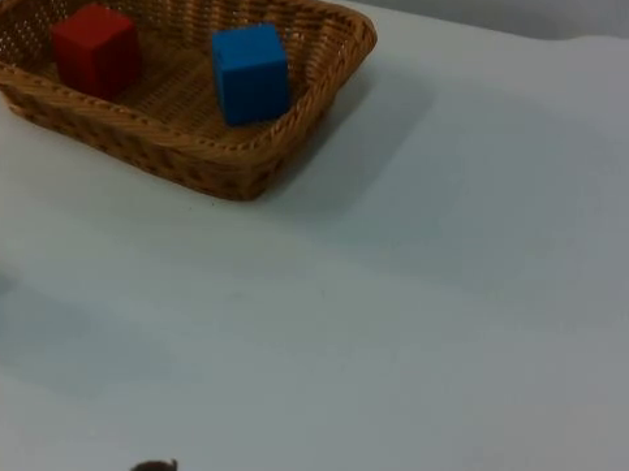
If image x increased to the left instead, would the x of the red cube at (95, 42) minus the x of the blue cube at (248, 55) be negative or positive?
positive
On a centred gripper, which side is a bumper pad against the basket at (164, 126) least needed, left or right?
right
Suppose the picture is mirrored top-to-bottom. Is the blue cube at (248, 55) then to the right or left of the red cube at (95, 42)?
right
